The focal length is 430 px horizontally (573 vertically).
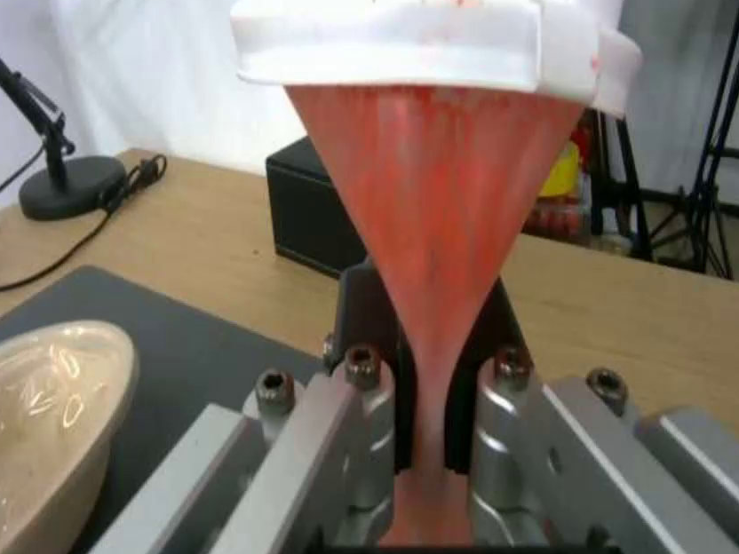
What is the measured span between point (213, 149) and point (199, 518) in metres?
0.77

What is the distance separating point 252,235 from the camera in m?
0.58

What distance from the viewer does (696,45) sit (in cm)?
199.0

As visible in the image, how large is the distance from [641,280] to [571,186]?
26.8cm

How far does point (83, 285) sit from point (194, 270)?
123mm

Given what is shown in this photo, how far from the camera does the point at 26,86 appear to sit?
0.65m

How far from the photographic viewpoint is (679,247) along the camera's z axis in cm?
185.6

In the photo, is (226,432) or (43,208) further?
(43,208)

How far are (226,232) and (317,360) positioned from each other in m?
0.26

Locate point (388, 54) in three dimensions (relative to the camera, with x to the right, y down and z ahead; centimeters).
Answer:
(0.3, -2.7, 6.9)

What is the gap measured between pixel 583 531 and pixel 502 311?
0.05 meters

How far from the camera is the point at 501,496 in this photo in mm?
94

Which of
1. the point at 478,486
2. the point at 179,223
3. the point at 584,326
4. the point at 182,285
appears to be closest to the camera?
the point at 478,486

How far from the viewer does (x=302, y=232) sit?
1.638 feet

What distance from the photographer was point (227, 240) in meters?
0.57

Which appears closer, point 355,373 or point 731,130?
point 355,373

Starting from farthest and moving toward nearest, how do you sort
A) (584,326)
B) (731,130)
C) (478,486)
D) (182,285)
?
(731,130)
(182,285)
(584,326)
(478,486)

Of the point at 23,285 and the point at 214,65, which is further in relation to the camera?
the point at 214,65

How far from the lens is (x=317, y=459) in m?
0.07

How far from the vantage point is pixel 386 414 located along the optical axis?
0.09 metres

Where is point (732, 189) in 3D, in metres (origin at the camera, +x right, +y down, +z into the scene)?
(1.792, -0.324, 2.066)

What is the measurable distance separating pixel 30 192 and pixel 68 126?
312mm

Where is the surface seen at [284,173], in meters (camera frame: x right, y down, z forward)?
(-0.094, -0.086, 0.482)
